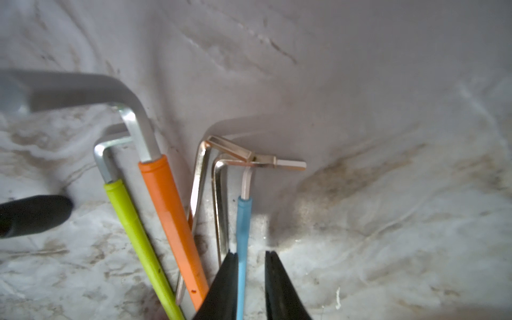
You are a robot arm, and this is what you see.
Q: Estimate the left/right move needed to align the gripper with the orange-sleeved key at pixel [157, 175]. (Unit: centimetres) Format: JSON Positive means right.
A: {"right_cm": -4.1}
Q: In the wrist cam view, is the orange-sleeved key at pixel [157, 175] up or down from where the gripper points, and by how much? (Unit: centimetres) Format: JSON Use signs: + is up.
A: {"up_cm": 4.8}
